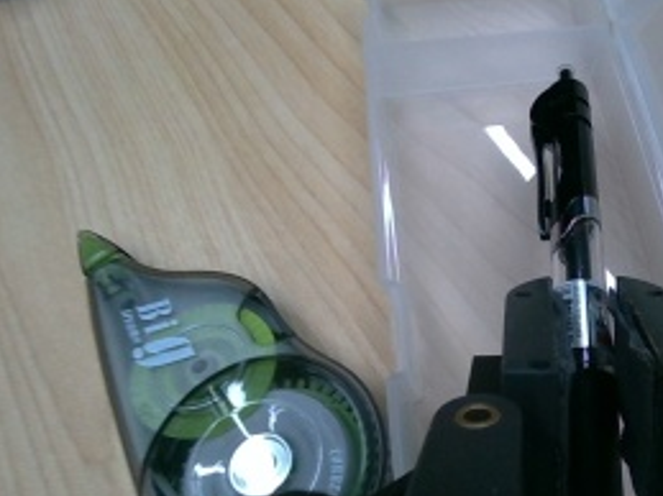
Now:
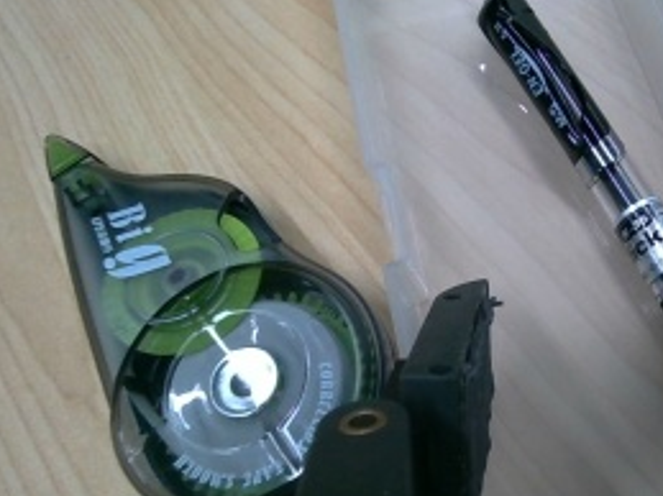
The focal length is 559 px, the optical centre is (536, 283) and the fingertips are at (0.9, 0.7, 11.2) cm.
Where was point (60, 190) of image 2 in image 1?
[92, 282]
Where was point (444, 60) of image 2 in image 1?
[454, 174]
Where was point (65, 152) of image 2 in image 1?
[96, 246]
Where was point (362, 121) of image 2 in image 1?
[381, 226]
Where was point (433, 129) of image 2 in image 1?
[443, 240]
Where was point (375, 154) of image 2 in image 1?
[391, 262]
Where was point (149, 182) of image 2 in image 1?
[175, 278]
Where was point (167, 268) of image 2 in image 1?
[191, 359]
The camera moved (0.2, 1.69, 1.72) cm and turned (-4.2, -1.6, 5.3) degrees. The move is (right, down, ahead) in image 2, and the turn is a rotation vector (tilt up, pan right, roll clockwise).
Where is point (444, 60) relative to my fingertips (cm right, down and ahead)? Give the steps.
Same point in image 1: (454, 174)
Lens distortion: small
Corrected for the turn = (454, 174) rotated by (4.2, 1.6, -5.3) degrees = (457, 139)
Disparity in y = 139 - 60 = 79 px
Pixels from centre = 139 - 283 = -144 px
Depth = (focal length * move down - pixels from centre * move ahead) / disparity = (559 * 1.69 - (-144) * 1.72) / 79 = (944.71 - (-247.68)) / 79 = 1192.39 / 79 = 15.1 cm
Right of the camera = (x - centre x) * depth / focal length = (444 - 536) * 15.1 / 559 = -2.5 cm
Down from the camera = (y - centre y) * depth / focal length = (60 - 283) * 15.1 / 559 = -6.0 cm
Offset = (right, down, depth) - fingertips = (-2.5, -6.0, 15.1) - (0.9, 0.7, 11.2) = (-3.4, -6.7, 3.9) cm
Is that point where the fingertips would close? no
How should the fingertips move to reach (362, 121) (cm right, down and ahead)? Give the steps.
Same point in image 1: (381, 226)
Lens distortion: small
Corrected for the turn = (381, 226) rotated by (4.2, 1.6, -5.3) degrees = (390, 199)
Disparity in y = 199 - 121 = 78 px
Pixels from centre = 199 - 283 = -84 px
Depth = (focal length * move down - pixels from centre * move ahead) / disparity = (559 * 1.69 - (-84) * 1.72) / 78 = (944.71 - (-144.48)) / 78 = 1089.19 / 78 = 14.0 cm
Right of the camera = (x - centre x) * depth / focal length = (362 - 536) * 14.0 / 559 = -4.4 cm
Down from the camera = (y - centre y) * depth / focal length = (121 - 283) * 14.0 / 559 = -4.1 cm
Offset = (right, down, depth) - fingertips = (-4.4, -4.1, 14.0) - (0.9, 0.7, 11.2) = (-5.3, -4.8, 2.8) cm
Is that point where the fingertips would close? no
